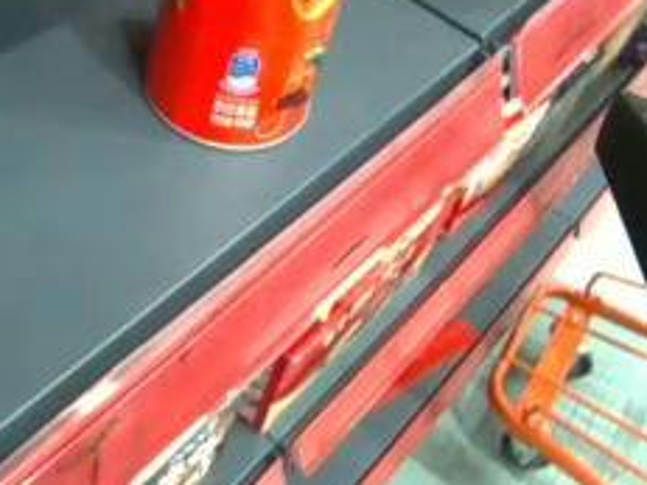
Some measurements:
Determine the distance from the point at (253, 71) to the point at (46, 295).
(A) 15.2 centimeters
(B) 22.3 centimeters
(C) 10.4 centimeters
(C)
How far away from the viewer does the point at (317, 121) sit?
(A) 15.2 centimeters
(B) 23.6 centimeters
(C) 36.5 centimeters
(C)
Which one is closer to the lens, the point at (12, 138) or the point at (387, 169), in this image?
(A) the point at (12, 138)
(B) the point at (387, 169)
(A)
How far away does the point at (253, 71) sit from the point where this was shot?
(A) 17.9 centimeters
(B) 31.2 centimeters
(B)
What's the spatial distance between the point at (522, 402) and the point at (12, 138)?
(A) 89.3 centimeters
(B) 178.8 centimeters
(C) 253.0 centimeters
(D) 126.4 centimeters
(D)
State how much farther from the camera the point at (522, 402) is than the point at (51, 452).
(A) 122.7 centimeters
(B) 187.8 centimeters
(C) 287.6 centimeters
(A)
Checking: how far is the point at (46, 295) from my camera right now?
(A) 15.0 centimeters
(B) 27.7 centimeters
(B)
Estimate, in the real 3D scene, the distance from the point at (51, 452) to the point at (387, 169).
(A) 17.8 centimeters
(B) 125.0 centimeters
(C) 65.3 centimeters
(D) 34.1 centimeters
(A)
